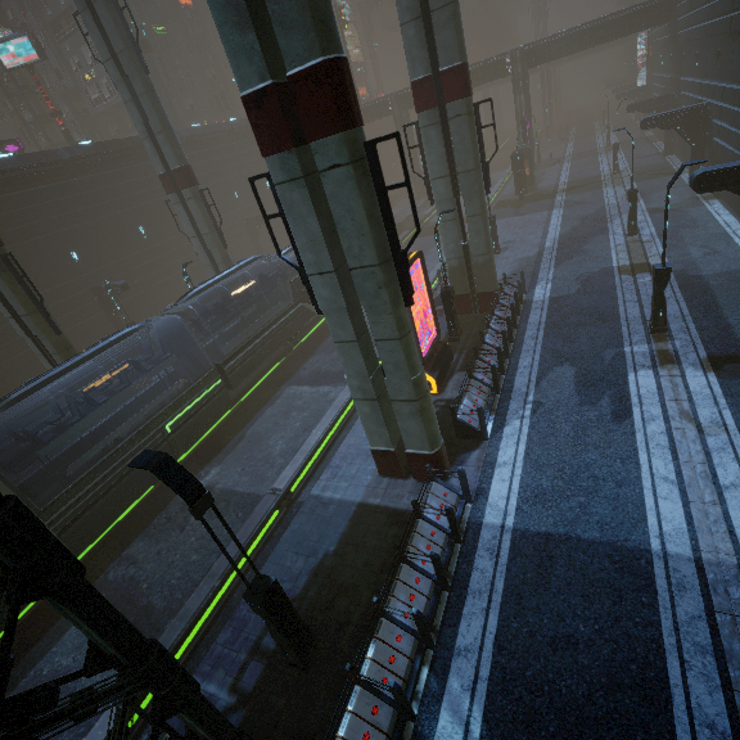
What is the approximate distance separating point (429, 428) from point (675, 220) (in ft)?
74.4

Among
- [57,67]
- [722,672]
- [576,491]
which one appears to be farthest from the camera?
[57,67]

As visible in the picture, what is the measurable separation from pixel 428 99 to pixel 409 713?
61.1ft

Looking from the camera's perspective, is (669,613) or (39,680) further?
(39,680)

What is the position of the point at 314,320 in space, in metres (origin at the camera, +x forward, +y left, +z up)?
(25.45, 3.45, 3.09)

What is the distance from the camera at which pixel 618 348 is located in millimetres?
14760

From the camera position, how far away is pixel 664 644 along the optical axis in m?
7.31

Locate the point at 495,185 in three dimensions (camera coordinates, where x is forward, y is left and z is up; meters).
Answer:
(48.50, -14.99, 22.05)

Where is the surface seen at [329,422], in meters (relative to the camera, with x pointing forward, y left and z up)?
(16.59, 1.62, -2.08)

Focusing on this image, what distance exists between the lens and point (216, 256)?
24.9m

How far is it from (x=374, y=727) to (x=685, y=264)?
21.5 metres

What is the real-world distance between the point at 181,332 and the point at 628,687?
1774 centimetres

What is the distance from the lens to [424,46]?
14.9 meters

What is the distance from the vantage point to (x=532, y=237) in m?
27.8

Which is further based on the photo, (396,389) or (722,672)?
(396,389)

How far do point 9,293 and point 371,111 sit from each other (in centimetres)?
4519

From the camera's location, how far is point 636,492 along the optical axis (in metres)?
9.88

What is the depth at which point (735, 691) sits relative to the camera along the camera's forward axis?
6.55 metres

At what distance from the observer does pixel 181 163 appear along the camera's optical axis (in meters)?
22.2

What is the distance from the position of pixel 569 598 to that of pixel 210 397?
49.3 ft

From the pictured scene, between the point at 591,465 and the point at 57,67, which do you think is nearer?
the point at 591,465

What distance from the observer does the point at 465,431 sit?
12854mm

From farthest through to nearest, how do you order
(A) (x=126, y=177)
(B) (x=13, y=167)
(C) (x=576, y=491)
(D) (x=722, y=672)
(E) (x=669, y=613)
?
(A) (x=126, y=177) > (B) (x=13, y=167) > (C) (x=576, y=491) > (E) (x=669, y=613) > (D) (x=722, y=672)
